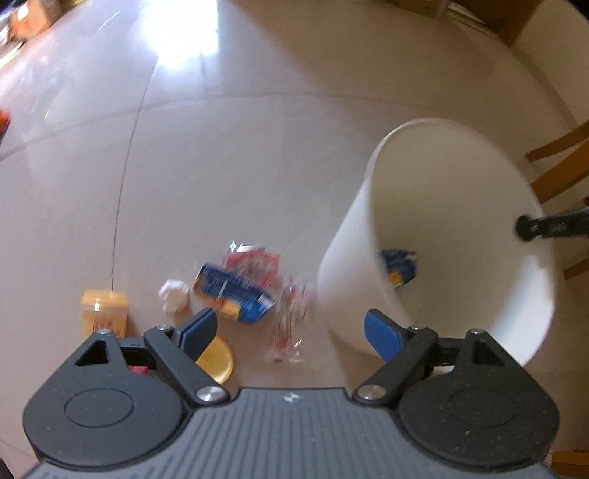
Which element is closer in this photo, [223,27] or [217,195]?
[217,195]

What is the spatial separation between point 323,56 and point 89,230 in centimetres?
73.3

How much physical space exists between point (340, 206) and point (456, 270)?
227 millimetres

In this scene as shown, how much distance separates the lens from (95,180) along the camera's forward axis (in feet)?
1.381

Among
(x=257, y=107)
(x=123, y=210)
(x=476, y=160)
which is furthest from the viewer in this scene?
(x=257, y=107)

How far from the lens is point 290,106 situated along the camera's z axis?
53.6 centimetres

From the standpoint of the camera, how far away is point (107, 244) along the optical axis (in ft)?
1.281

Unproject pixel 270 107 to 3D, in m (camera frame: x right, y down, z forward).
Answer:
(-0.060, -0.309, 0.529)

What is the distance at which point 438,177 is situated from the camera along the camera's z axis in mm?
298

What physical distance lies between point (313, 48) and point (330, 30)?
18.0cm

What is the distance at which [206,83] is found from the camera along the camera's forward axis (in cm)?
53.5

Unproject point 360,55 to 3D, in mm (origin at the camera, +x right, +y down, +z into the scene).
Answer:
(193, -596, 657)

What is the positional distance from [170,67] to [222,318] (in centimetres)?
65.9

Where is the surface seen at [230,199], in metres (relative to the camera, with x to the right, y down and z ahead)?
(-0.115, -0.084, 0.448)

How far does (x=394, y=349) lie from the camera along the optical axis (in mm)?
101

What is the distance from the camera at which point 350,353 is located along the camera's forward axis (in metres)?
0.394

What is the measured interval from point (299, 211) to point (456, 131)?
0.288m

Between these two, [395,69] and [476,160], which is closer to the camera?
[476,160]

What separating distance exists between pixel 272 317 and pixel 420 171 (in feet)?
0.952

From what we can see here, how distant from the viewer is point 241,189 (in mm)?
456

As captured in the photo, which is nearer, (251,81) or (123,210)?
(123,210)

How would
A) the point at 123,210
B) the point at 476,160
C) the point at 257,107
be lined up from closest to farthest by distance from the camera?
the point at 476,160 < the point at 123,210 < the point at 257,107

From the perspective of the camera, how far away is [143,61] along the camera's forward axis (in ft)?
1.804
